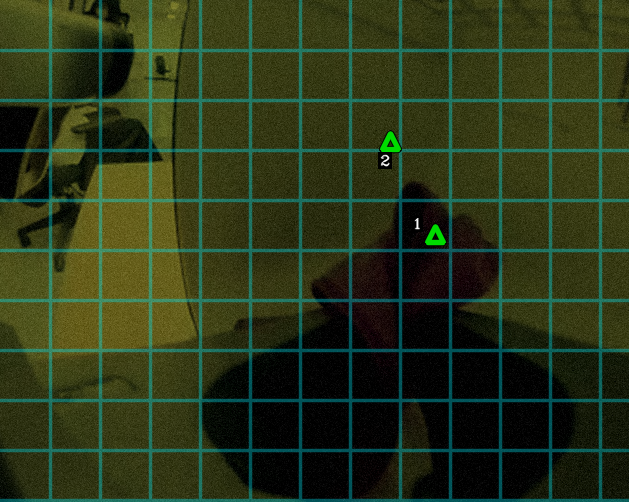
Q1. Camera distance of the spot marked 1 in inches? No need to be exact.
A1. 4

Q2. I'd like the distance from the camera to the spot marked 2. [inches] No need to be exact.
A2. 7

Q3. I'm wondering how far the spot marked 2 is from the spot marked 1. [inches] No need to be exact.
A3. 5

